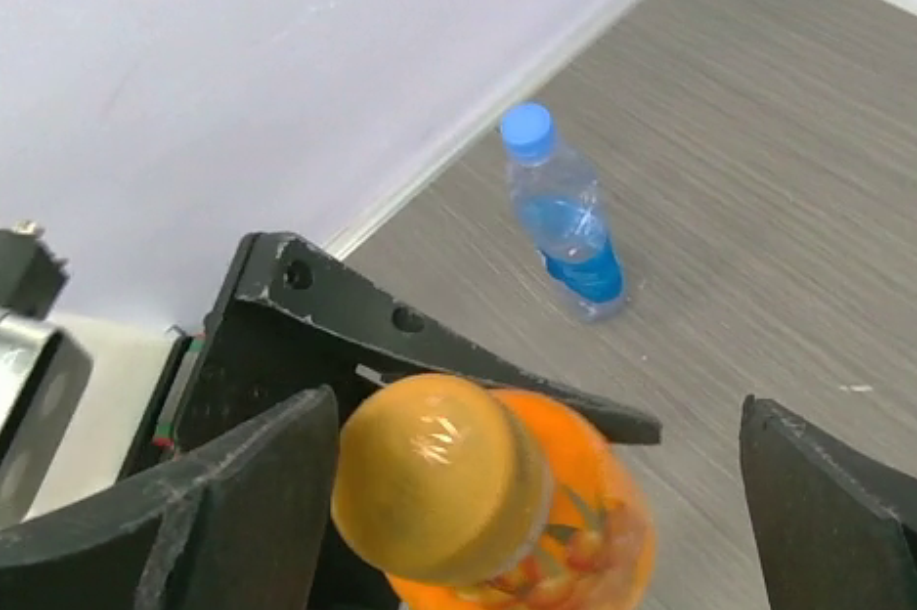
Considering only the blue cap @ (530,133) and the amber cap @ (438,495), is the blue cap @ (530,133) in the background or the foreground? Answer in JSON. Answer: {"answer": "the background"}
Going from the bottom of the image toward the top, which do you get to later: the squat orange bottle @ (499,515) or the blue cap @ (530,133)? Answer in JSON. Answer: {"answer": "the blue cap"}
